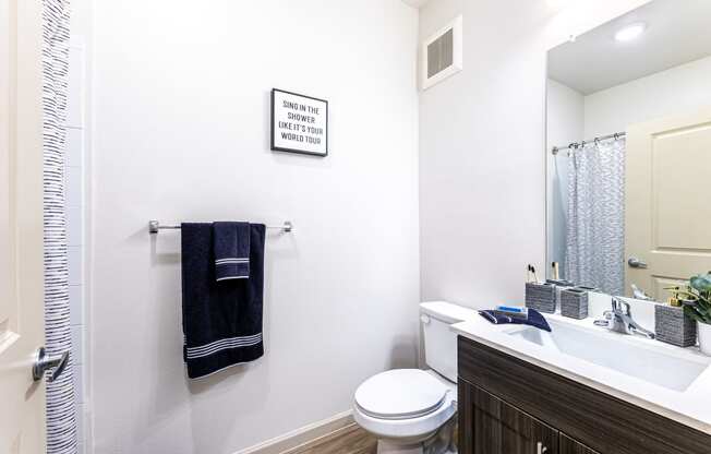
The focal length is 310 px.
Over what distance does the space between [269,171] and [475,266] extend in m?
1.22

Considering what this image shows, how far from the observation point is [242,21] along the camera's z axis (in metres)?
1.53

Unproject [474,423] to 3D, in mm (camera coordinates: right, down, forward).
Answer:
(413, 680, 1084)

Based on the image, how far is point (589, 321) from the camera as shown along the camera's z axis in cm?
123

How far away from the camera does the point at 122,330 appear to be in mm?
1288

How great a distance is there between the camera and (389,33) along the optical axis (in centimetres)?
200

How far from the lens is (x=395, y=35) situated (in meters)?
2.02

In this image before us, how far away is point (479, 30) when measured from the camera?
1682 millimetres

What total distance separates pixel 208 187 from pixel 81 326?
72cm

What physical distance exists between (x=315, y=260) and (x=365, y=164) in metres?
0.66

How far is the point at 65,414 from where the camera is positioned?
969 mm

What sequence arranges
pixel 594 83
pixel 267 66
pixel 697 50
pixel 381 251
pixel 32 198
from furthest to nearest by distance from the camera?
pixel 381 251 → pixel 267 66 → pixel 594 83 → pixel 697 50 → pixel 32 198

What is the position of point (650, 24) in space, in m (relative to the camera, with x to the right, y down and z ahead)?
(1.07, -0.73, 1.14)

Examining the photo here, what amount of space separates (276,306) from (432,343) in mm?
850

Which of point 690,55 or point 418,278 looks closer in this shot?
point 690,55

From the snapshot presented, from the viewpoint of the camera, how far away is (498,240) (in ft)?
5.30

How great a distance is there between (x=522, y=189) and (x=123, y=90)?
1.82m

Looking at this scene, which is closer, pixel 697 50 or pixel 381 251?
pixel 697 50

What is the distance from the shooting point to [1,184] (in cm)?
50

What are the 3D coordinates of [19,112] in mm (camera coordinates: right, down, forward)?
(-611, -207, 570)

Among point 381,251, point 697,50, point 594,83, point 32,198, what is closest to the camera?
point 32,198

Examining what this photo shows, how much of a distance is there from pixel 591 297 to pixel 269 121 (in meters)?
1.66
